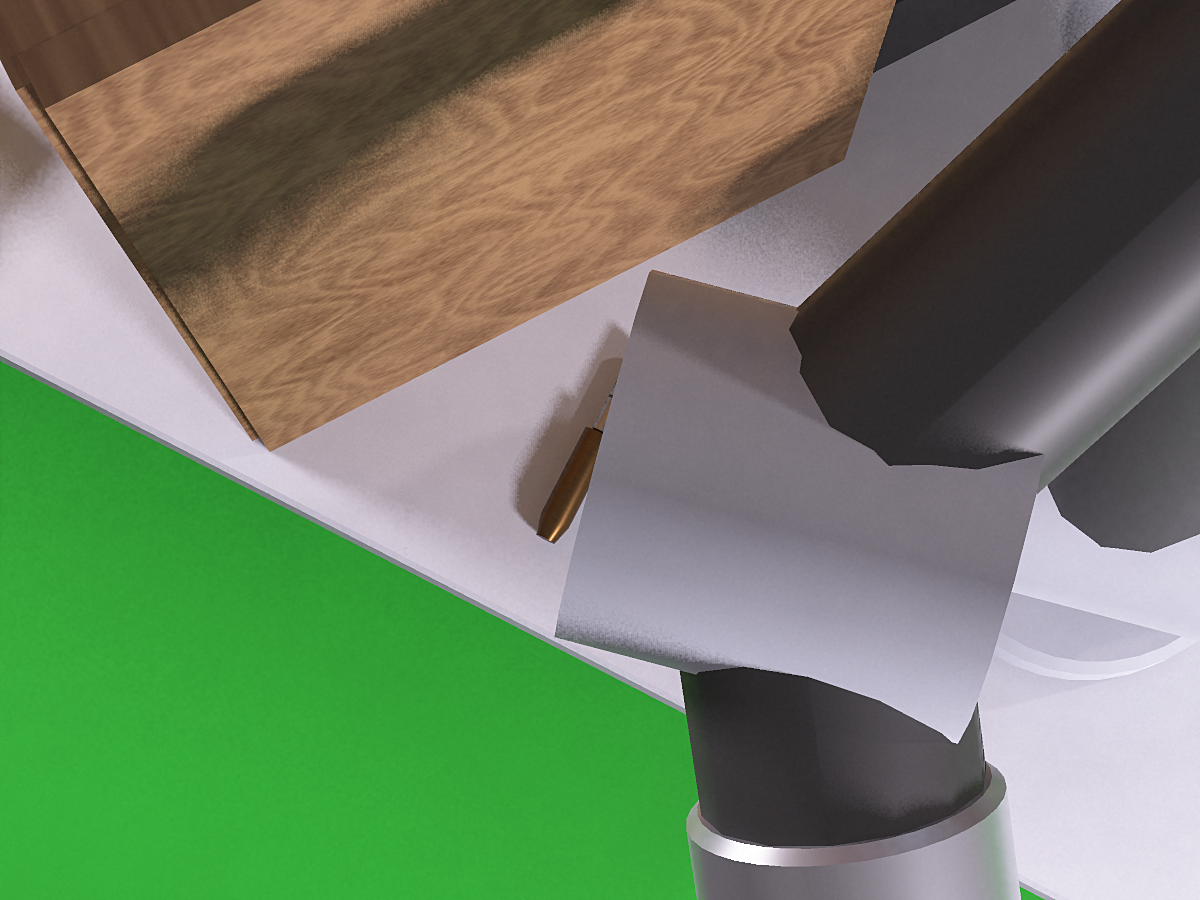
distant one of the plug at (573,481), the surface at (983,443):
The plug at (573,481)
measured distance the plug at (573,481) to the surface at (538,525):
0.02 meters
the surface at (1087,602) distance from viewpoint:
1.20 meters
